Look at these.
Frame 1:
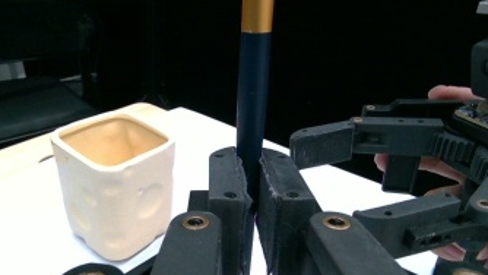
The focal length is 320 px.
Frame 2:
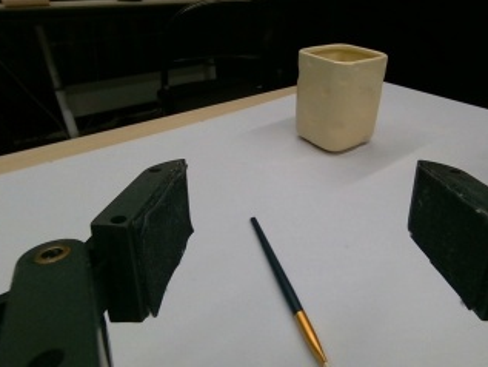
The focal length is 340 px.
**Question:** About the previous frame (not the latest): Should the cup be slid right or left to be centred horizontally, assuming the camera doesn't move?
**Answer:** right

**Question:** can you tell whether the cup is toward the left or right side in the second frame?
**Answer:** right

